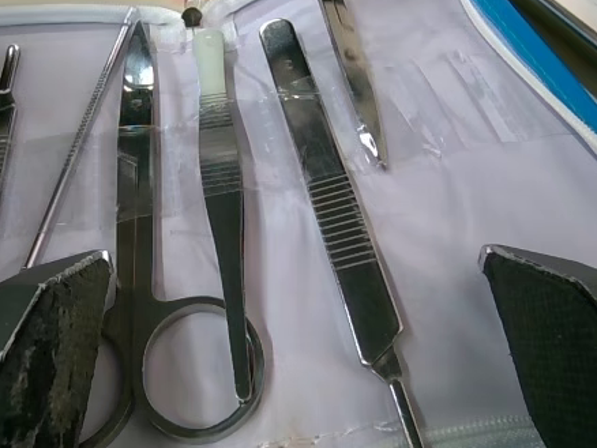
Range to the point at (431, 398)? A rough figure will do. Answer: 4 inches.
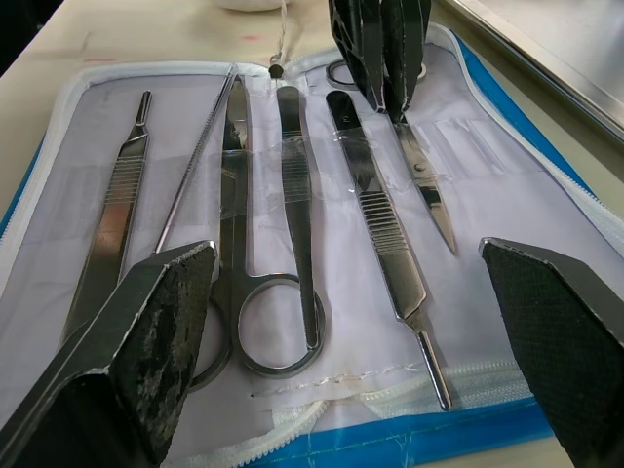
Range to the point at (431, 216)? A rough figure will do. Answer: 4 inches.
